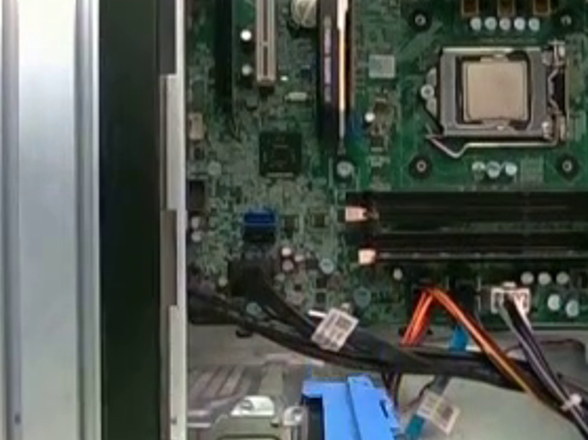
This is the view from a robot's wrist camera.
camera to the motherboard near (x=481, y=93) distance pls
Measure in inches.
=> 16.5 in
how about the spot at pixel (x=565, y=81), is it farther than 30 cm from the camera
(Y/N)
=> Y
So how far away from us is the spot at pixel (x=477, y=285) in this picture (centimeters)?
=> 41.2 cm
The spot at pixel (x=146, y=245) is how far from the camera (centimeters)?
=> 26.8 cm
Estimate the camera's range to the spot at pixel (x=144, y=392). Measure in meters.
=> 0.265 m
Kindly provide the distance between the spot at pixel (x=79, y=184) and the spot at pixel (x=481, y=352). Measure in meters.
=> 0.223 m
